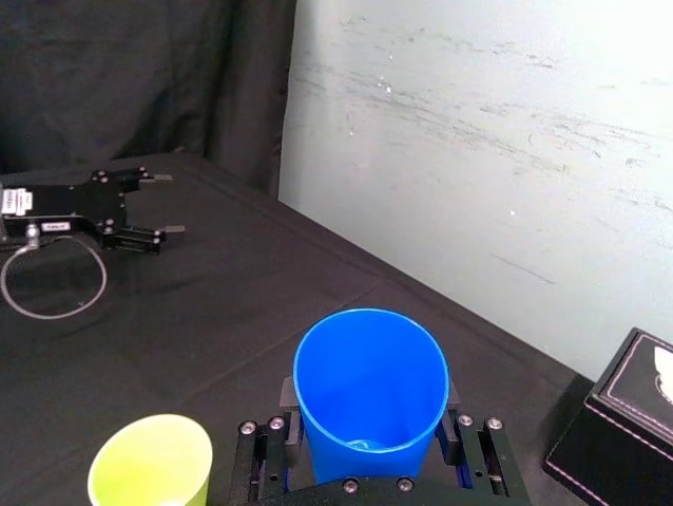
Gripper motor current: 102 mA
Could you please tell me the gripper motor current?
102 mA
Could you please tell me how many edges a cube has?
A cube has twelve edges.
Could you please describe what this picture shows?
A robot gripper holds a blue cup above a dark cloth-covered surface, with a yellow-green cup, a black box and another robot gripper nearby.
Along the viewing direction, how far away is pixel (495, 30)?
Roughly 0.652 m from the viewpoint.
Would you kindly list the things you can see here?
I can see two cups, two robot grippers, a black box, dark cloth and a pale scuffed panel.
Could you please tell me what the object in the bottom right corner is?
It is a black box with light stitching along its edges.
